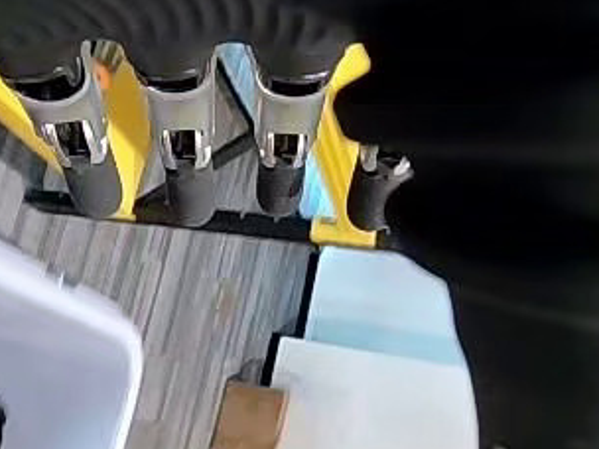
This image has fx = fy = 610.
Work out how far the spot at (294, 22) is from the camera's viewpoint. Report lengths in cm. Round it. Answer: 9 cm or so.
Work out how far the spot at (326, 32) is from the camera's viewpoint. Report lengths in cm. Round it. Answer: 9 cm or so.
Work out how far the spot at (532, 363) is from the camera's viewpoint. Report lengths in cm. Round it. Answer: 7 cm or so.
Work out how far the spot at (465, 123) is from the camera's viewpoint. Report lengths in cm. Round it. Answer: 6 cm or so.
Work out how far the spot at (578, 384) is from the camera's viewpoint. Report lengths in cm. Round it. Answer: 6 cm or so.
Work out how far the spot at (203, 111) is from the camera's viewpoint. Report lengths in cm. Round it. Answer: 15 cm or so.
